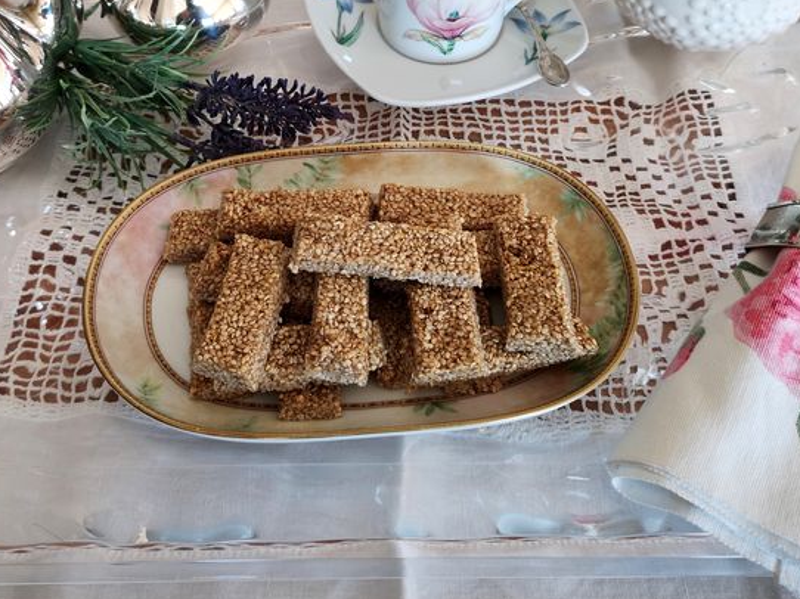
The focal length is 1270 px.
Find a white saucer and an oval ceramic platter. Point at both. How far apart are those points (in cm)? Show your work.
White saucer: pixel (425, 80), depth ≈ 63.6 cm
Oval ceramic platter: pixel (163, 325), depth ≈ 53.6 cm
Gap across the image ≈ 16.0 cm
Depth gap = 63.6 - 53.6 = 10.0 cm
Total distance = √(gap across the image² + depth gap²) = √(16.0² + 10.0²) = 18.9 cm
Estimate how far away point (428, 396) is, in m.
0.513
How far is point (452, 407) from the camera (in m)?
0.509
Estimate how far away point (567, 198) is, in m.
0.564
